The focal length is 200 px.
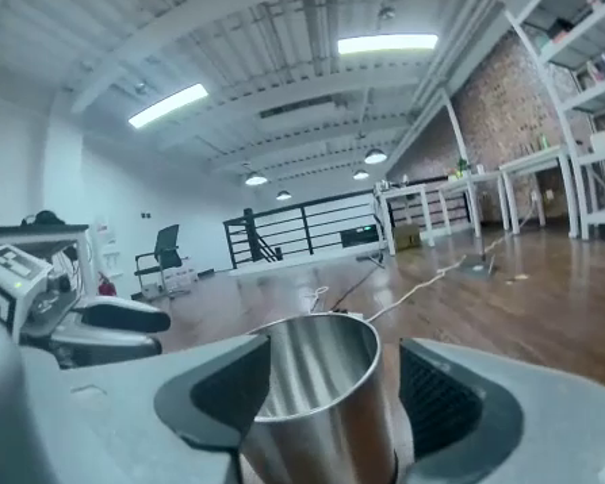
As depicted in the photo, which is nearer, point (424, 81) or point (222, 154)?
point (424, 81)

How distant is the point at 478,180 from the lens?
6.128 feet

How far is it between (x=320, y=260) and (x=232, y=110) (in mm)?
2900

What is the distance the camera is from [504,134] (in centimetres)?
172.9

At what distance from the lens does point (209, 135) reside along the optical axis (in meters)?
3.915

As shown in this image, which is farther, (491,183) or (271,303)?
(491,183)

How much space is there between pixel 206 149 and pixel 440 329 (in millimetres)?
5347

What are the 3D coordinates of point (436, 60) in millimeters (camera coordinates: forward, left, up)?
(1972, -1864, 2704)

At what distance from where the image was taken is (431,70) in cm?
219.5

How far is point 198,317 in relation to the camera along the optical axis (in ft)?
4.763

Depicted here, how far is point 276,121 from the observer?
3418mm

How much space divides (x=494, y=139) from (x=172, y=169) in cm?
574.1

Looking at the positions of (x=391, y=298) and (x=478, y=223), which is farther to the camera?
(x=478, y=223)

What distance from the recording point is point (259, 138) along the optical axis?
4584 mm

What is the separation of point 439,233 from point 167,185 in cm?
504.5

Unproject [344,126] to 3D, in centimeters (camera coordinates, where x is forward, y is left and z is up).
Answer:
(446.6, -95.7, 281.7)

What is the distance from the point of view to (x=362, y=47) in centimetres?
166.9

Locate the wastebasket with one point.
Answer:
(320, 430)
